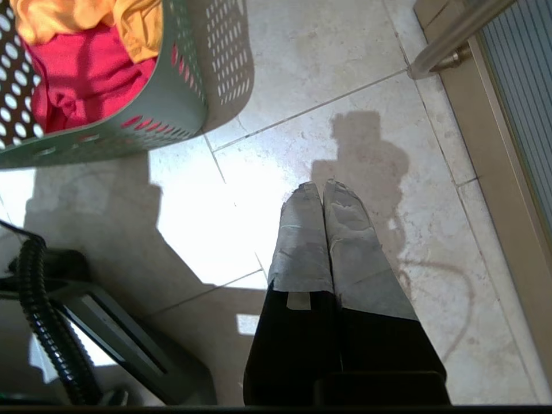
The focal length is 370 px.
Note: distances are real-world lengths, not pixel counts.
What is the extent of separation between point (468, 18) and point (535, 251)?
35.4 cm

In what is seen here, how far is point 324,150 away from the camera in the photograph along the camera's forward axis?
580mm

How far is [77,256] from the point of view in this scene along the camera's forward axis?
55.3 cm

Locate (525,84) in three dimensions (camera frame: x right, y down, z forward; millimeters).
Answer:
(289, -142, 411)

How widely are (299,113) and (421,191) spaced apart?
22.9cm

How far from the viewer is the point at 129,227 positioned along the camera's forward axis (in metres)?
0.593

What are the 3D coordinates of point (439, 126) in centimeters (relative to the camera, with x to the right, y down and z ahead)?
(25.6, -12.7, 56.8)

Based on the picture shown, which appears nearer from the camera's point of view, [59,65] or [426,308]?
[59,65]

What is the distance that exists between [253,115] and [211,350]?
0.389 m

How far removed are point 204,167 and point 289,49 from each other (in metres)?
0.228

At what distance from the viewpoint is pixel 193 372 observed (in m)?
0.491

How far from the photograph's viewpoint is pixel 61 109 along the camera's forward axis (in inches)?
19.37

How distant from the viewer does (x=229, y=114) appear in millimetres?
584

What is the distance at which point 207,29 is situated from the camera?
22.64 inches

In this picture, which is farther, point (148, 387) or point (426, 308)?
point (426, 308)

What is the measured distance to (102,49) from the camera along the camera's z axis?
442mm
